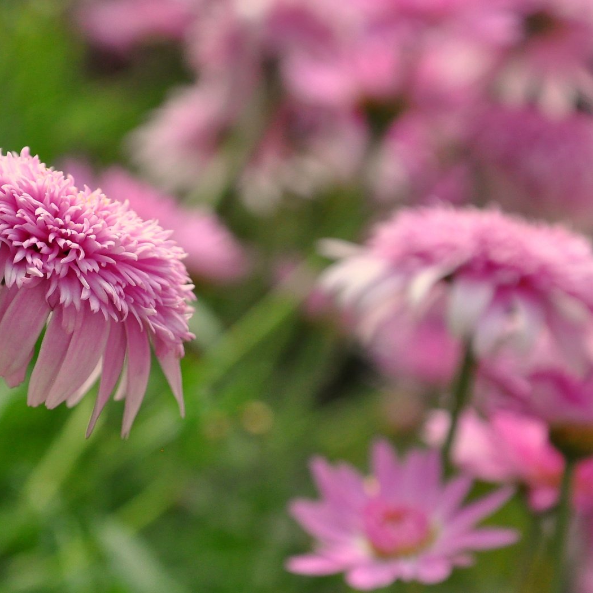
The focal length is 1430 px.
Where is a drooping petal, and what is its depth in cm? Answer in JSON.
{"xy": [135, 373], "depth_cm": 17.3}
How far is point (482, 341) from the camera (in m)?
0.22
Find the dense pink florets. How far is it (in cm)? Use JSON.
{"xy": [51, 276], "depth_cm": 16.3}
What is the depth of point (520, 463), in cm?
25.1
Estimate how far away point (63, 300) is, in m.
0.16
